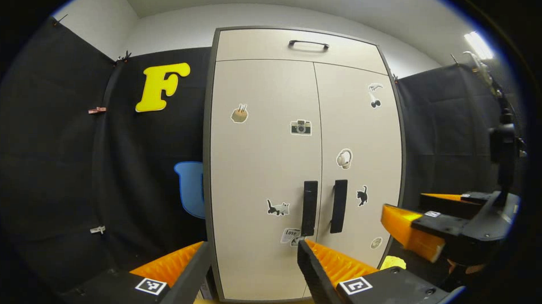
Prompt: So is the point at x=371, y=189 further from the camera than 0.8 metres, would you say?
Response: No.

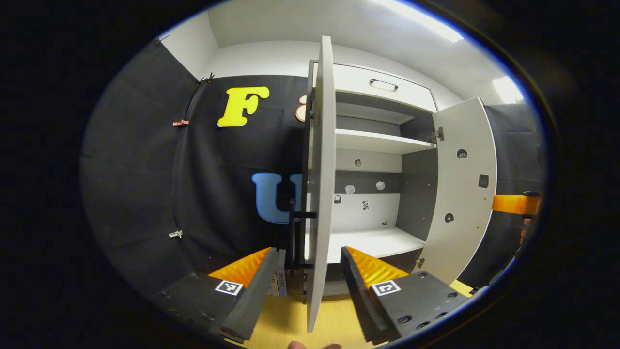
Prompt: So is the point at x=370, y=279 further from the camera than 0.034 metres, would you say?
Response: Yes.

